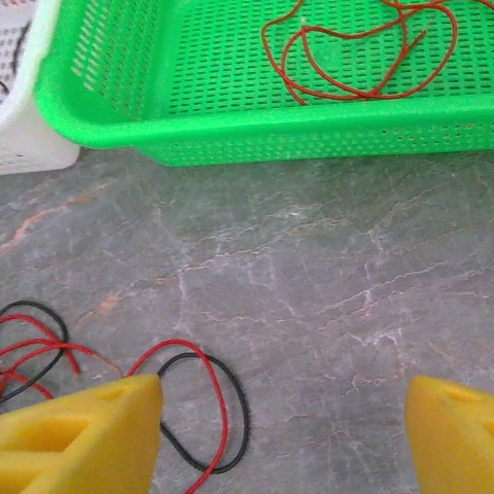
(1) Facing the lens head-on, would the white basket at 2,136 be off to your left or right?
Solution: right
(2) Which way should the camera pan to bring the white basket at 2,136 to the centre of the view, left or right?
Solution: left
